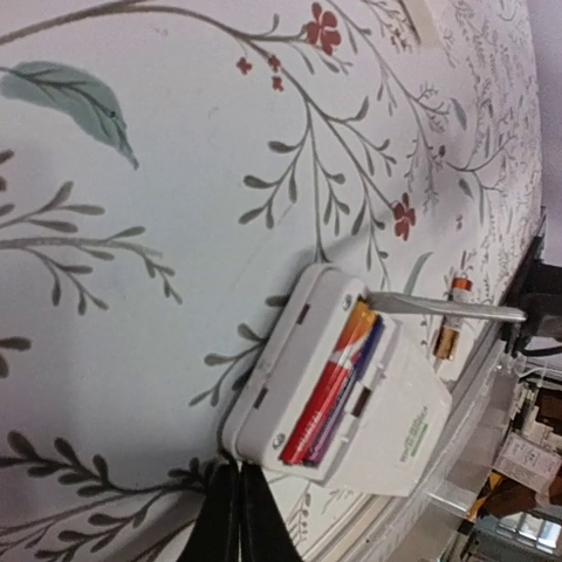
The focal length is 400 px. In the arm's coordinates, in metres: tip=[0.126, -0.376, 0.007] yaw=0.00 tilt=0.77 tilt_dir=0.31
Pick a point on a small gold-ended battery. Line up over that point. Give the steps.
Small gold-ended battery: at (447, 340)
Spot straight below the gripper: (231, 472)
Error right in the picture ~ 0.139 m
Error up in the picture ~ -0.001 m
Picture right, in the arm's axes = (cos(yaw), sin(yaw)) = (cos(0.00), sin(0.00)) = (1.000, 0.000)
Picture up, in the arm's axes = (-sin(yaw), cos(yaw)) = (0.000, 1.000)
Move = error right * picture right + error up * picture up = 0.139 * (1.000, 0.000) + (-0.001) * (0.000, 1.000) = (0.139, -0.001) m
Goal = tip + move = (0.126, -0.376) + (0.139, -0.001) = (0.265, -0.377) m
Distance to move = sqrt(0.139**2 + (-0.001)**2) = 0.139 m
Already lined up (within 0.02 m)? 0.139 >= 0.02, so no
